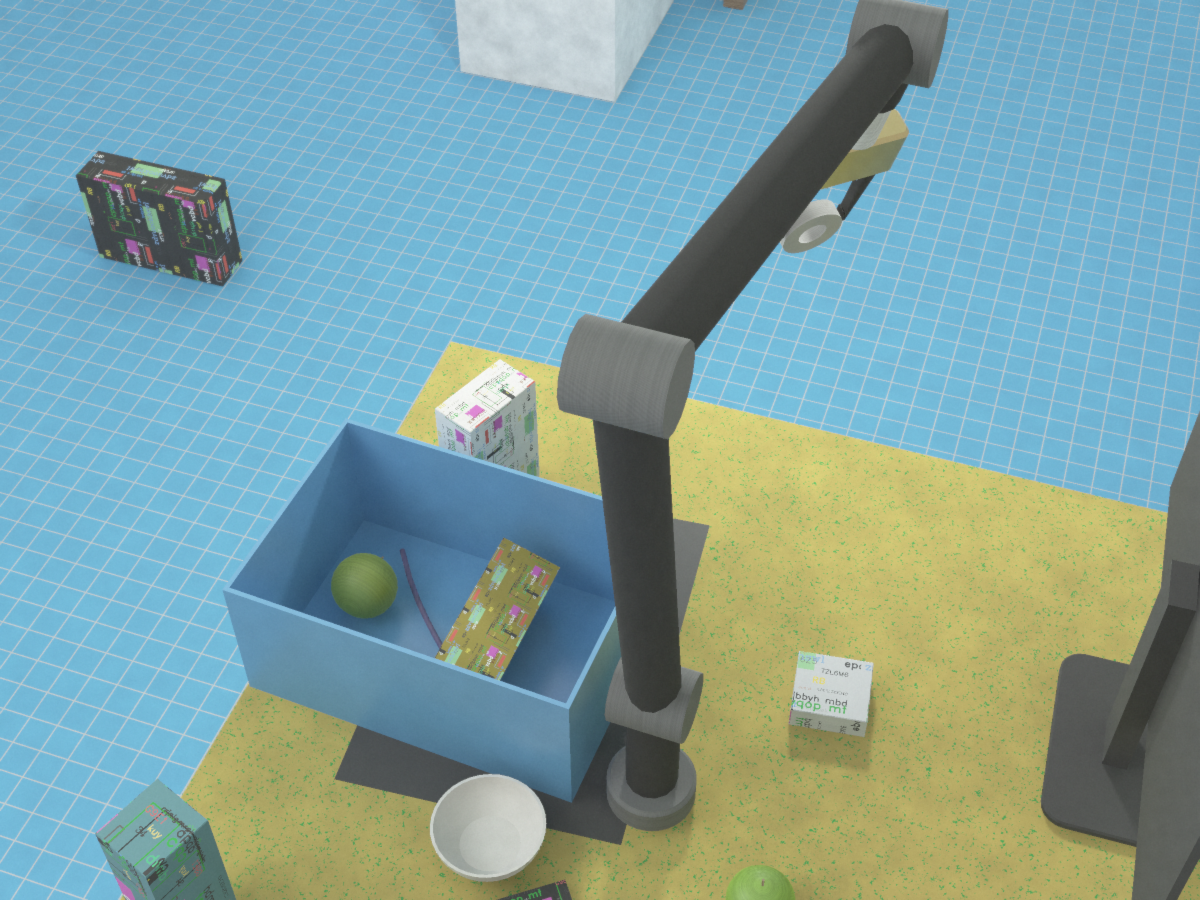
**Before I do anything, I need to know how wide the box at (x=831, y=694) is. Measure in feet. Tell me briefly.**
Maybe 0.3 feet.

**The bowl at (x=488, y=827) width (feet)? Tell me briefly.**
About 0.4 feet across.

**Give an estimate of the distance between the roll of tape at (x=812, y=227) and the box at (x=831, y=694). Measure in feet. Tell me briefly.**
1.6 feet or so.

